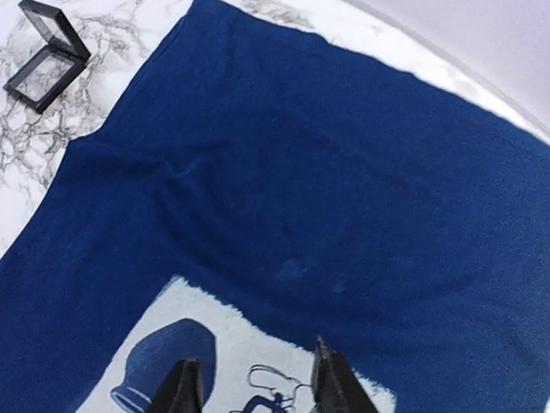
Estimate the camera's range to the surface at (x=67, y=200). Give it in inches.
About 10.2 in
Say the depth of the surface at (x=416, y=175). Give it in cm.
About 27.9 cm
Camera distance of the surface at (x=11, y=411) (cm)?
About 19.3 cm
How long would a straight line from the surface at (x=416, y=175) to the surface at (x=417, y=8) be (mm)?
About 194 mm
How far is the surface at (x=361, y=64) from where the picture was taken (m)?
About 0.326 m
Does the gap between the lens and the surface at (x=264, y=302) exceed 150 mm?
Yes
